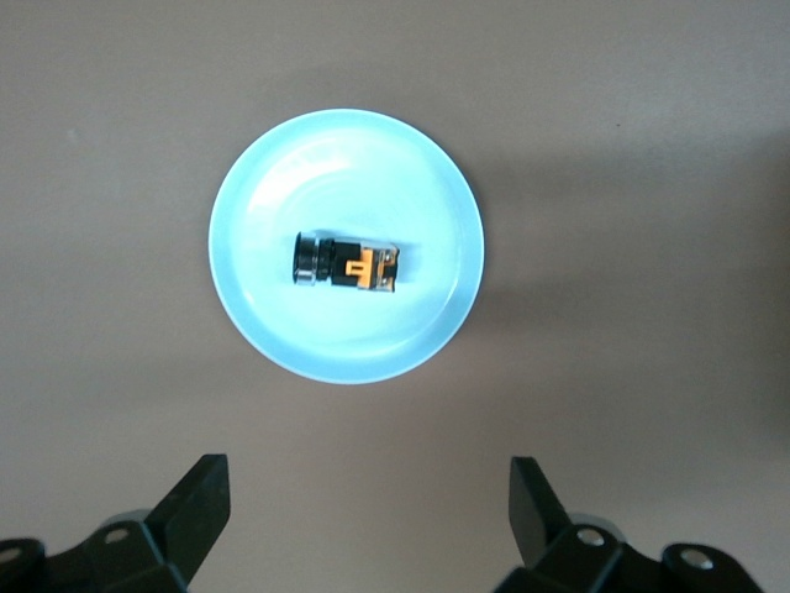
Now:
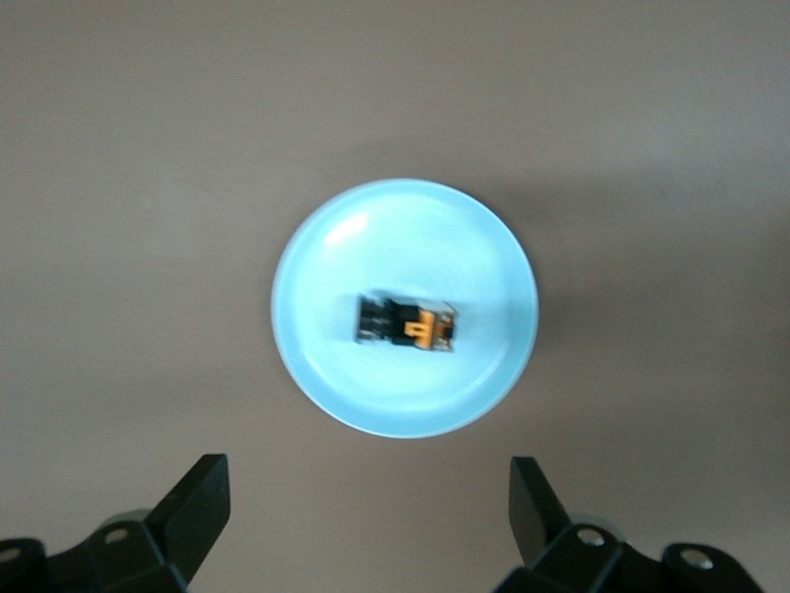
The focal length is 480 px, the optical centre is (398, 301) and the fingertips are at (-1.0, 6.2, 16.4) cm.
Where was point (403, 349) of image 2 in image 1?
[344, 289]
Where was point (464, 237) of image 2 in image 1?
[409, 172]
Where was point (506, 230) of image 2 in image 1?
[451, 163]
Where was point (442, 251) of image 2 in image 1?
[386, 188]
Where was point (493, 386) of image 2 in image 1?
[440, 327]
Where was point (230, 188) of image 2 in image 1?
[160, 121]
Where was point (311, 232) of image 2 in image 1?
[247, 169]
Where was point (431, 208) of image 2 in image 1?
[373, 140]
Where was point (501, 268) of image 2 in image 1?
[449, 206]
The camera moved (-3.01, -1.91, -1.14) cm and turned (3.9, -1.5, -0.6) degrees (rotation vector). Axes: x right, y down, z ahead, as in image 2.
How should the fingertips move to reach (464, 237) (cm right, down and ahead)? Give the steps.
Match in image 1: (409, 172)
Lens distortion: small
Without the rotation = (409, 172) rotated by (-3.9, 1.5, 0.6) degrees = (422, 207)
Parallax in x = 422 - 464 = -42 px
Pixels from centre = 422 - 398 = 24 px
Depth = (focal length * move right - pixels from centre * move ahead) / parallax = (480 * (-3.01) - 24 * (-1.14)) / (-42) = (-1444.8 - (-27.36)) / (-42) = -1417.44 / (-42) = 33.7 cm
Right of the camera = (x - centre x) * depth / focal length = (464 - 398) * 33.7 / 480 = 4.6 cm
Down from the camera = (y - centre y) * depth / focal length = (237 - 301) * 33.7 / 480 = -4.5 cm
From the fingertips = (right, down, depth) - fingertips = (4.6, -4.5, 33.7) - (-1.0, 6.2, 16.4) = (5.6, -10.7, 17.3) cm
Between the fingers? no
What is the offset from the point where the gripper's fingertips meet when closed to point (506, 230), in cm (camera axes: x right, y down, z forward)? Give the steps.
Match in image 1: (451, 163)
Lens distortion: small
Without the rotation = (451, 163) rotated by (-3.9, 1.5, 0.6) degrees = (464, 198)
Parallax in x = 464 - 506 = -42 px
Pixels from centre = 464 - 398 = 66 px
Depth = (focal length * move right - pixels from centre * move ahead) / parallax = (480 * (-3.01) - 66 * (-1.14)) / (-42) = (-1444.8 - (-75.24)) / (-42) = -1369.56 / (-42) = 32.6 cm
Right of the camera = (x - centre x) * depth / focal length = (506 - 398) * 32.6 / 480 = 7.3 cm
Down from the camera = (y - centre y) * depth / focal length = (230 - 301) * 32.6 / 480 = -4.8 cm
From the fingertips = (right, down, depth) - fingertips = (7.3, -4.8, 32.6) - (-1.0, 6.2, 16.4) = (8.3, -11.0, 16.2) cm
Between the fingers? no
